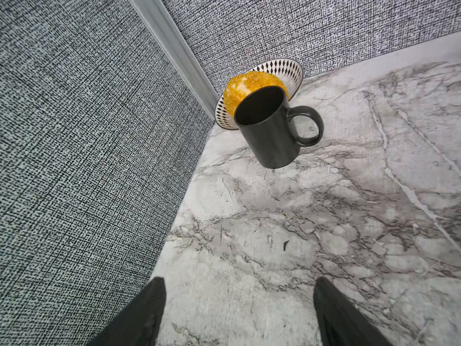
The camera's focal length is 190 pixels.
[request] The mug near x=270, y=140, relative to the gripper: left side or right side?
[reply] I'd say right.
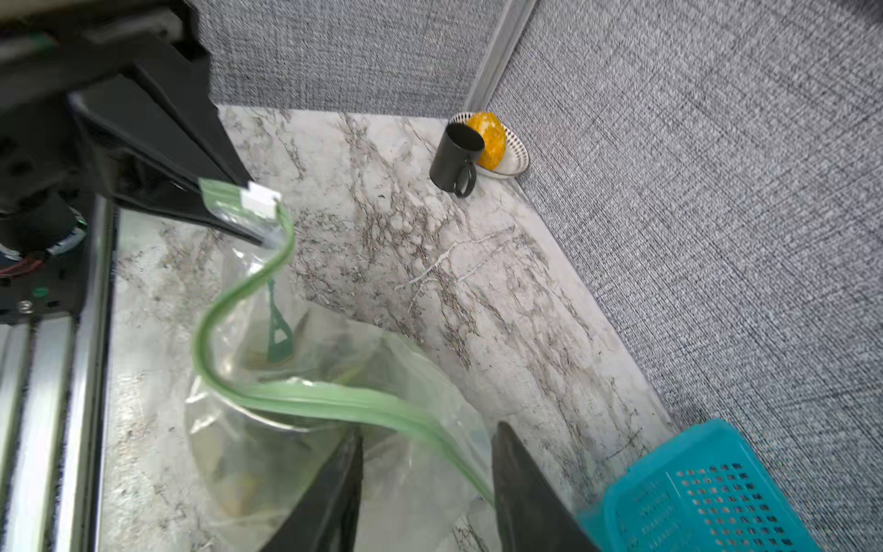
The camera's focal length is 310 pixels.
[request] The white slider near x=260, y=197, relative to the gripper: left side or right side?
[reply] I'd say left.
